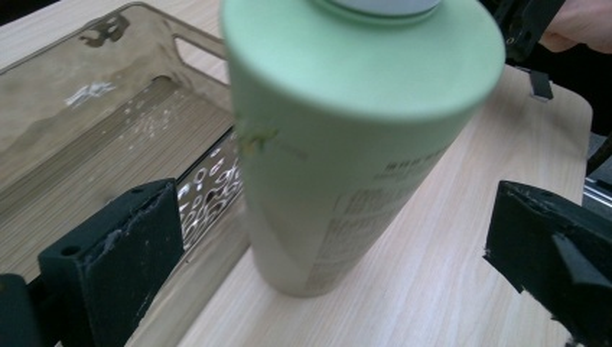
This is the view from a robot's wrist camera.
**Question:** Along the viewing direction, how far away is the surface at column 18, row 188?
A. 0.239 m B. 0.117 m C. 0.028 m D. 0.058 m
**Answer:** A.

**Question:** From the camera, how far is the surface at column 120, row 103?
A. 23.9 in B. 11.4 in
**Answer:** B.

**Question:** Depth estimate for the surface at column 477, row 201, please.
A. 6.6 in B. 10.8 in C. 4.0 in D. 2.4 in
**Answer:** B.

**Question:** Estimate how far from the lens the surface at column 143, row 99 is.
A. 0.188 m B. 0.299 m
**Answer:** B.

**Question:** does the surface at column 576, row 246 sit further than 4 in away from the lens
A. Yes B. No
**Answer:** B.

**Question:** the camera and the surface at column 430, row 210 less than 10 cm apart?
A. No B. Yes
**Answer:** A.

